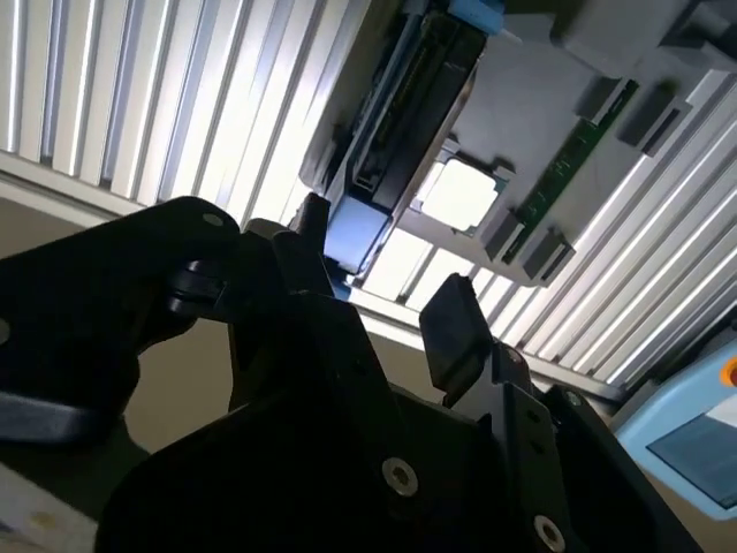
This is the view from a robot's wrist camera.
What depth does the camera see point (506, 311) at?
384 mm.
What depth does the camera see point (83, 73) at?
286 mm.
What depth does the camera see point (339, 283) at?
177 mm.
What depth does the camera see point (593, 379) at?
424 mm.
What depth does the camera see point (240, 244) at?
101 mm.
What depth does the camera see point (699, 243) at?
352 mm.
